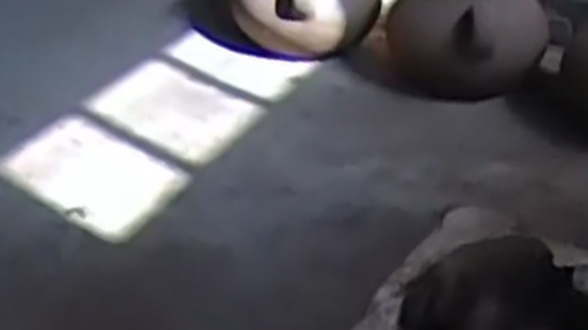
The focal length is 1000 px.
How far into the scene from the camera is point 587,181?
4.703 ft

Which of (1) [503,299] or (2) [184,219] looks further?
(2) [184,219]

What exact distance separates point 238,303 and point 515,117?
0.579 metres

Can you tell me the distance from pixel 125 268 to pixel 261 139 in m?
0.324

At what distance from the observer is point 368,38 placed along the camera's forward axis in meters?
1.707

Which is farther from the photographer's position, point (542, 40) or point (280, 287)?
point (542, 40)

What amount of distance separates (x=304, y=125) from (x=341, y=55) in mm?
242

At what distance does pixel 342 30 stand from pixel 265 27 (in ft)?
0.418

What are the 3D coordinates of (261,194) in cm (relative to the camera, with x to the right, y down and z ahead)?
(-4.3, 3.9, 132.9)

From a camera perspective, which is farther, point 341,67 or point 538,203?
point 341,67

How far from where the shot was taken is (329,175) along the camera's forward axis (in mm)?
1412

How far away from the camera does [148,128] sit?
1529 millimetres

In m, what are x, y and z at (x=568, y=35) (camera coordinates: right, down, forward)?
(0.458, -0.216, 1.637)

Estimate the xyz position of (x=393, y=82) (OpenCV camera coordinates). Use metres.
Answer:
(0.167, -0.140, 1.675)

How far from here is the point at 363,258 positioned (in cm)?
131.4

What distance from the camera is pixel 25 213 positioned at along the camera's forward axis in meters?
1.338

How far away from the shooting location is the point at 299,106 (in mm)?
1538

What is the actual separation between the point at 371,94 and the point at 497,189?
0.285 metres

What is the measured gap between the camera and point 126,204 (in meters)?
1.355

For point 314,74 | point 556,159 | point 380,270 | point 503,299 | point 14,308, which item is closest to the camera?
point 503,299

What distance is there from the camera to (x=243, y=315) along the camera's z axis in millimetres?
1172

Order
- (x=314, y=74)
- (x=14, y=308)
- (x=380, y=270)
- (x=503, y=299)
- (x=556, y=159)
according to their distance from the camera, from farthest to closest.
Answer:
(x=314, y=74), (x=556, y=159), (x=380, y=270), (x=14, y=308), (x=503, y=299)

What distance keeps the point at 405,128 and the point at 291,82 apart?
24.3cm
